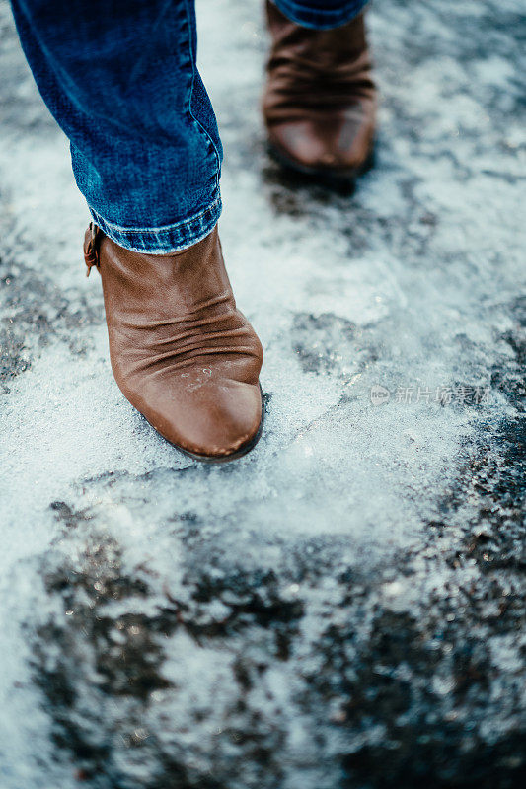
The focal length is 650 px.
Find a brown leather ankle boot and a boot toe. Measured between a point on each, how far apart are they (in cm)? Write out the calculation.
Brown leather ankle boot: pixel (181, 344), depth ≈ 51.7 cm
Boot toe: pixel (208, 417), depth ≈ 48.8 cm
Difference across the image ≈ 6.2 cm
Depth difference = 51.7 − 48.8 = 2.9 cm
Distance = √(difference across the image² + depth difference²) = √(6.2² + 2.9²) = 6.8 cm
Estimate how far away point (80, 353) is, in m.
0.583
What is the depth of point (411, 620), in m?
0.450
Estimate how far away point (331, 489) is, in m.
0.506
